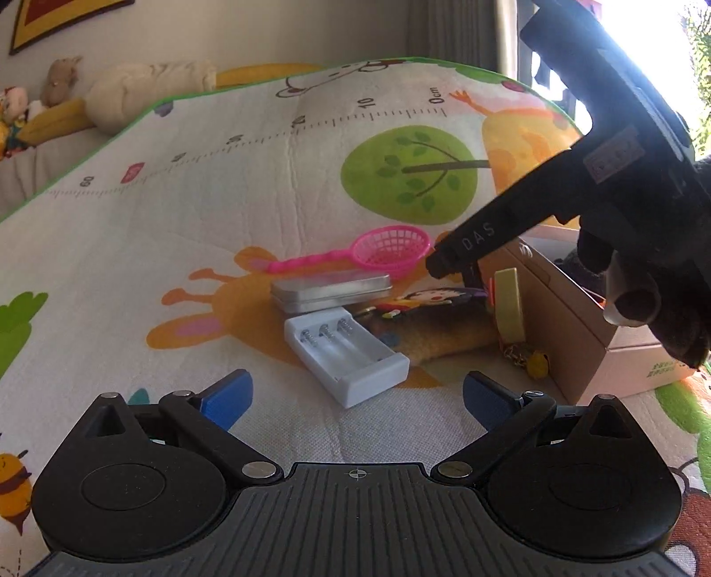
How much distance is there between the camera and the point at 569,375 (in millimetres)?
185

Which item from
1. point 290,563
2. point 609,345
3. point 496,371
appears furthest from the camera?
point 496,371

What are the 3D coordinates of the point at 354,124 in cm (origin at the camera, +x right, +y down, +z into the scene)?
(-0.3, -22.1, 39.4)

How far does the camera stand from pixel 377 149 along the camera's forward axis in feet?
1.237

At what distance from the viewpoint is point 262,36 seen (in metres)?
0.847

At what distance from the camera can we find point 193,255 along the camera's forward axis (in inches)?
13.56

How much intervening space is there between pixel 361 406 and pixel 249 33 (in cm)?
120.7

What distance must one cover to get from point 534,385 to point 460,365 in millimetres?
56

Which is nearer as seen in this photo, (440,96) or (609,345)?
(609,345)

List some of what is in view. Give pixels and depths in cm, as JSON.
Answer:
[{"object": "white battery case", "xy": [347, 351], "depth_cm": 21.4}, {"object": "cardboard box", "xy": [573, 319], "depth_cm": 18.7}]

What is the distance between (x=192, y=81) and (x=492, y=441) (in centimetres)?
93.7

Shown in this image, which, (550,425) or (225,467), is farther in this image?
(550,425)

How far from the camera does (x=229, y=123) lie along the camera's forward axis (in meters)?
0.493

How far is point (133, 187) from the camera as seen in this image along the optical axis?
0.412 meters

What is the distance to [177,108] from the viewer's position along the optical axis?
0.548 m

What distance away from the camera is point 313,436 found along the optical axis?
16.2cm

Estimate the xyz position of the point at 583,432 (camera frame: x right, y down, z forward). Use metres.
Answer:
(0.057, 0.035, 0.064)

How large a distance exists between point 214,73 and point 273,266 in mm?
763
